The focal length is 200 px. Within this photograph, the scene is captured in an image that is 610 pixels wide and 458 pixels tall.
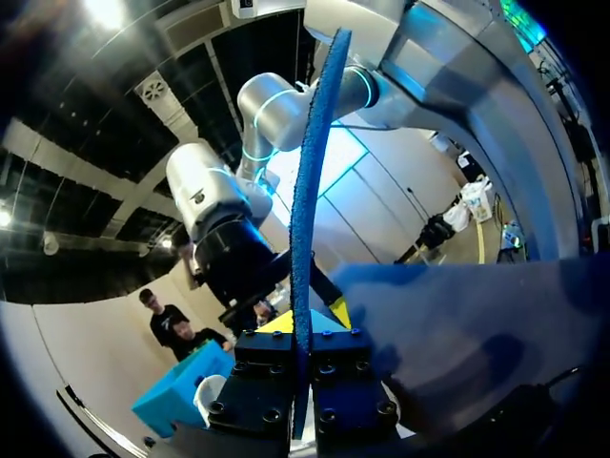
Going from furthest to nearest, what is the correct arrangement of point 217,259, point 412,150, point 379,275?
point 412,150
point 379,275
point 217,259

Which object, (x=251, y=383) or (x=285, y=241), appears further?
(x=285, y=241)

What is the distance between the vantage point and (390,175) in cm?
218.8

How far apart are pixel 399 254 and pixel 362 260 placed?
0.477 meters

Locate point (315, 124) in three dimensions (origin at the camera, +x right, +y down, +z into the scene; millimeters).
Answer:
(4, -38, 63)

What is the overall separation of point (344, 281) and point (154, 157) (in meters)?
4.603

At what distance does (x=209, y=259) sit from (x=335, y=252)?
6.846 ft

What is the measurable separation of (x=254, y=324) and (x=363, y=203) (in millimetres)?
2143

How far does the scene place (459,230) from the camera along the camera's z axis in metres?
1.663

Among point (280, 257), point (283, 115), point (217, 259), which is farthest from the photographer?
point (283, 115)

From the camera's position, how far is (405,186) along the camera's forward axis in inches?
85.57

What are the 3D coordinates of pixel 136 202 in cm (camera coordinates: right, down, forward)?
(-392.4, -73.1, 350.9)

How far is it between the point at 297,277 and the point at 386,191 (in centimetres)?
239.5

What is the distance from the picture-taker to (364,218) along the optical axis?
2182 mm

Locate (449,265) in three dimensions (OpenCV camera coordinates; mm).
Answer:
(274, 60, 304)

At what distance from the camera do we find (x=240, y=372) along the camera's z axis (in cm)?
6.1

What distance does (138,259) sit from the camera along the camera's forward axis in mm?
4802

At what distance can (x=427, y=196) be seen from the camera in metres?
2.145

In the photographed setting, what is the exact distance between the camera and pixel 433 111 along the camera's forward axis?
1.099 feet

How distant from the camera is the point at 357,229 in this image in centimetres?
218.2

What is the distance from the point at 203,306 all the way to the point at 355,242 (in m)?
2.173

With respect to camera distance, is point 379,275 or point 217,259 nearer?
point 217,259

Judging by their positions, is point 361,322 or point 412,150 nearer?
point 361,322
